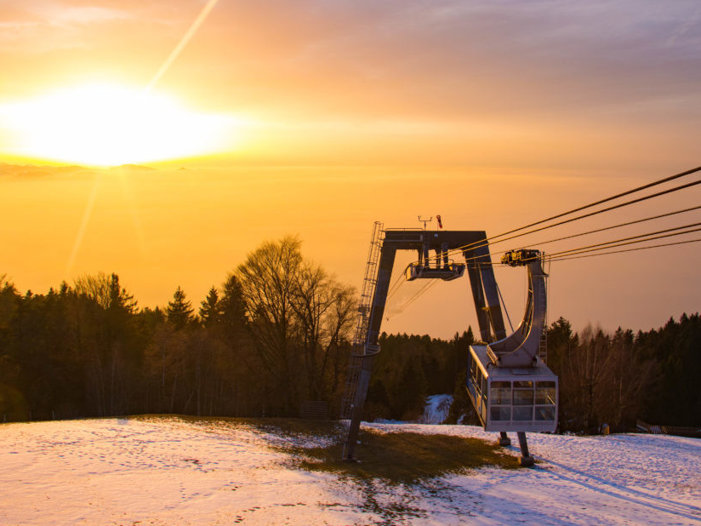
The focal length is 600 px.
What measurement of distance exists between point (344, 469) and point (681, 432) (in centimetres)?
4549

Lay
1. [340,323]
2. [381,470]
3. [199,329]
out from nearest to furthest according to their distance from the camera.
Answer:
[381,470] → [340,323] → [199,329]

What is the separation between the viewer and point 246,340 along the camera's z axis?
163ft

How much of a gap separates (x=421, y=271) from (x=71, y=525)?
17.1 m

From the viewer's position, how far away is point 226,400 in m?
68.6

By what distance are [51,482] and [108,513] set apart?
3776 mm

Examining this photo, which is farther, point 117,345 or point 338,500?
point 117,345

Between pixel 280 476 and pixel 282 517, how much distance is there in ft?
17.9

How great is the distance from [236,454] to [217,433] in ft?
16.1

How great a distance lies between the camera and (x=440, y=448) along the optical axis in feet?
103

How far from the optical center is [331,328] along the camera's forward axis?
47104 mm

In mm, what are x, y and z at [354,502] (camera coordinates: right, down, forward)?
(136, 7999, 19906)

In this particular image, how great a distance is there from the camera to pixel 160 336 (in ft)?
198

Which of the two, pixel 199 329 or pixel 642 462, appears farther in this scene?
pixel 199 329

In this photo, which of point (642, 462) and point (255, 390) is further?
point (255, 390)

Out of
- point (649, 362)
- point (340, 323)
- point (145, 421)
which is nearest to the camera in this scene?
point (145, 421)

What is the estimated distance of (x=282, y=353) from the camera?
46.6 m

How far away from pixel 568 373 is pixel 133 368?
41.9m

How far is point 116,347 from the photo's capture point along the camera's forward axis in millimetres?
58003

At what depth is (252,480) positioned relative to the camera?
72.4 feet

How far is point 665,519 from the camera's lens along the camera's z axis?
1928 cm

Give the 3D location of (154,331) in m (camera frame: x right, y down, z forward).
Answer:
(-23.51, 8.25, 72.58)

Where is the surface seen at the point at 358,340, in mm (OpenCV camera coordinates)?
(389, 3639, 27853)
